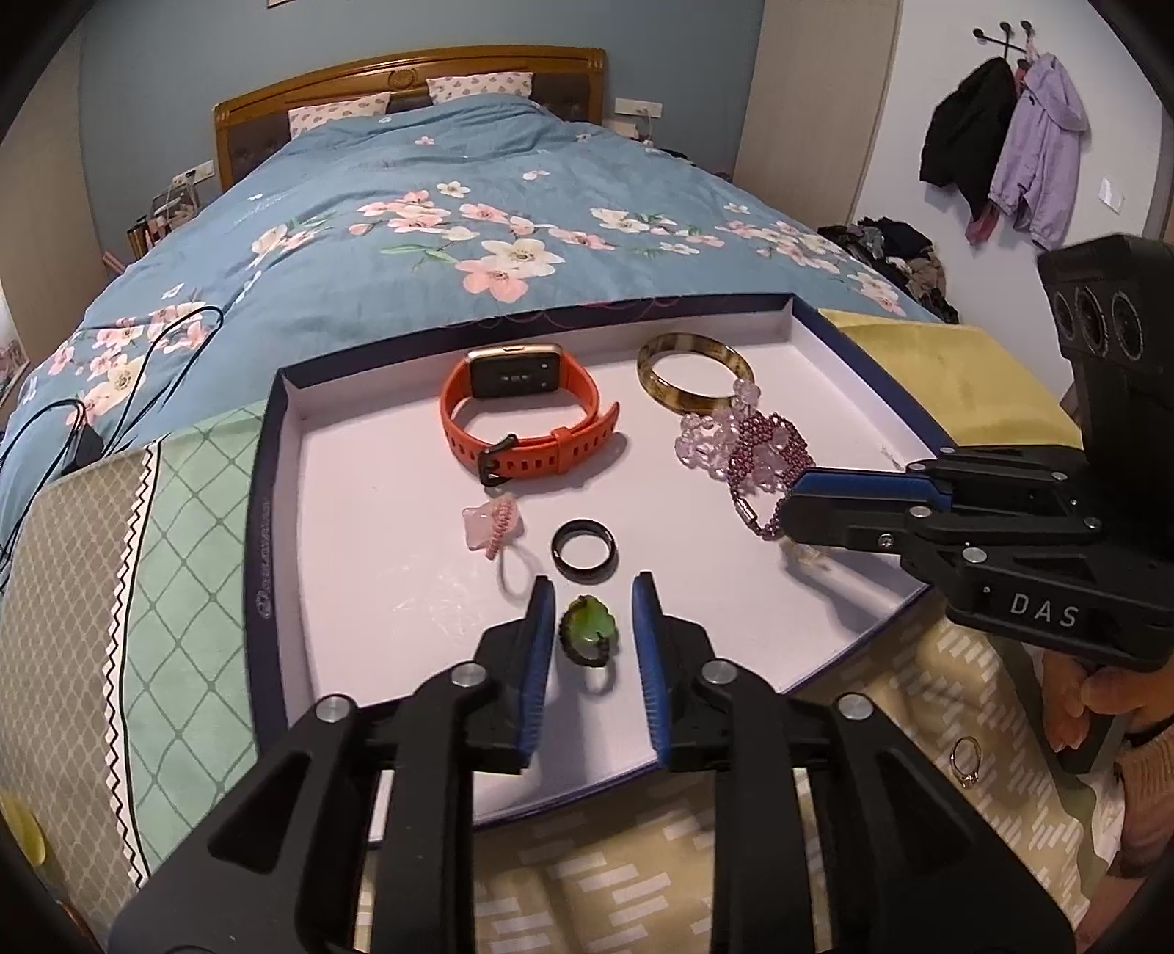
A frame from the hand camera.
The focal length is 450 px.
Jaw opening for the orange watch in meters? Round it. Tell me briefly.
0.07 meters, roughly.
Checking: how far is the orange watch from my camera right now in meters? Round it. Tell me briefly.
Depth: 0.19 meters.
